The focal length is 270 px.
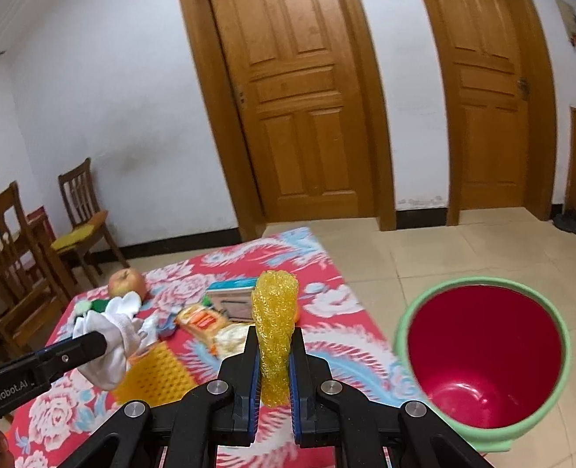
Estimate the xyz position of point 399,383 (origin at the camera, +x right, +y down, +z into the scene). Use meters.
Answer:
(0.103, 0.131, 0.203)

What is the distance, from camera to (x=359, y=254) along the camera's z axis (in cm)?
142.2

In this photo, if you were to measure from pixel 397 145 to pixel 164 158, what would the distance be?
1.399 m

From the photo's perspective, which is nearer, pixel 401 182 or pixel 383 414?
pixel 383 414

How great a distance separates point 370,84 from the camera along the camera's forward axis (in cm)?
123.1

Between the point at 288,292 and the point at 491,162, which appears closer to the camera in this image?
the point at 288,292

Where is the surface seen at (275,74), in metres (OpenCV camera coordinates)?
(-0.070, -1.015, 1.505)

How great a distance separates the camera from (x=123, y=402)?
177 millimetres

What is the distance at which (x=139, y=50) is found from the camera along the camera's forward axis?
1.229m

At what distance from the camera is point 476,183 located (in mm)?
1553

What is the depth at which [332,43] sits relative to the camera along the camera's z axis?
132.5cm

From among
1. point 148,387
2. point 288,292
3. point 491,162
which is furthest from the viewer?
point 491,162

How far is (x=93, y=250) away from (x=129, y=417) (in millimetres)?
2518

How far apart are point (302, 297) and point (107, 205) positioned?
6.662 ft

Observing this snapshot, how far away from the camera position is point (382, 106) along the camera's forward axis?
1.273 metres

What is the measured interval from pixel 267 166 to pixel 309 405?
1.821 m

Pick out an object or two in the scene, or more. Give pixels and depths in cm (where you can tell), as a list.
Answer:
- red bin (482, 354): 35.2 cm
- yellow foam net (274, 327)
- snack wrapper (202, 322): 30.8 cm

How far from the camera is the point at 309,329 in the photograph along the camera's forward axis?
0.963 feet
